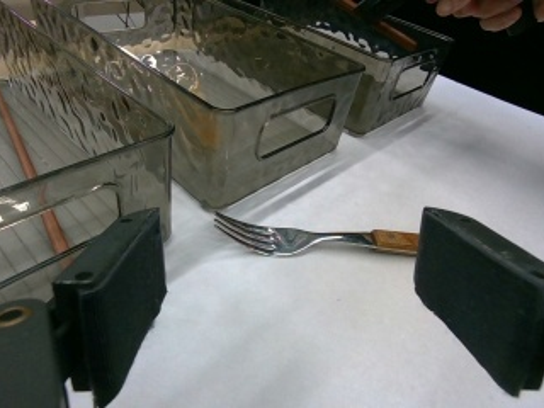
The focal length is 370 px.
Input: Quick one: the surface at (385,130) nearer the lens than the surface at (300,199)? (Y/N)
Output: N
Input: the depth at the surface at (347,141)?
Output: 35 centimetres
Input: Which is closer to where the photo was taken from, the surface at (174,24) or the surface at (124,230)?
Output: The surface at (124,230)
